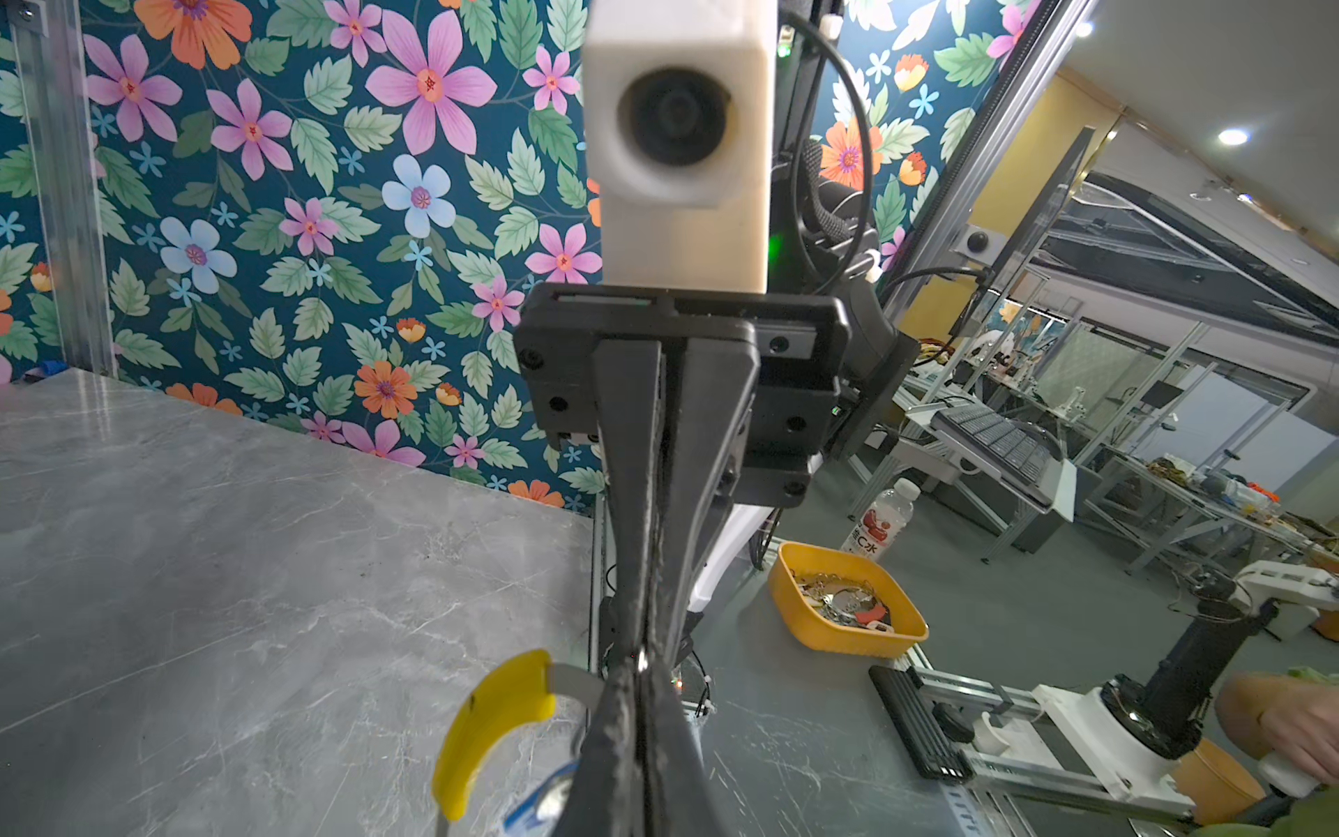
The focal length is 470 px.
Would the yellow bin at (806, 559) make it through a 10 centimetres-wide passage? no
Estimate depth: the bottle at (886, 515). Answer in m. 0.870 metres
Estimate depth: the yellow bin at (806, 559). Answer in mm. 810 millimetres
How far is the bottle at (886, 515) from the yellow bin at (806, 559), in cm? 19.0 centimetres
